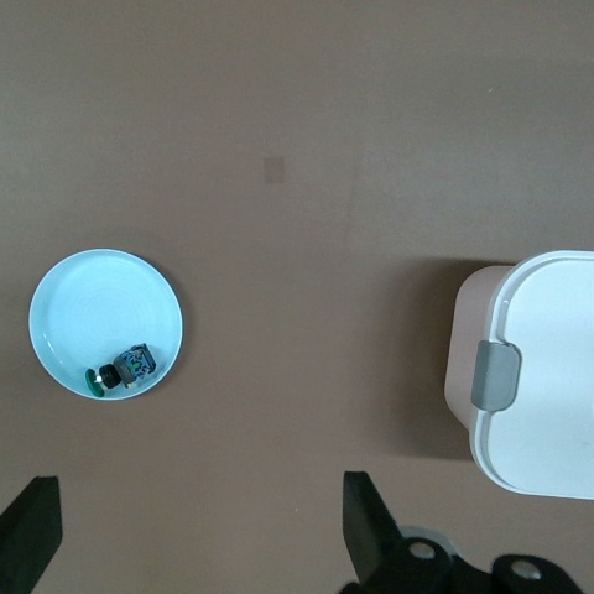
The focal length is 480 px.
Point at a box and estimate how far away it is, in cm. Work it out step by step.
Position in the image: (566, 373)
Opposite edges: (535, 255), (535, 495)
Size in the image = 495 - 255 = 240 px
Actual size ~ 23.0 cm
Depth = focal length * actual size / size in the image = 480 * 23.0 / 240 = 46.0 cm
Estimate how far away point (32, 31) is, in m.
0.539
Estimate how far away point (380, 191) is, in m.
0.563
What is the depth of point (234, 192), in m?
0.564
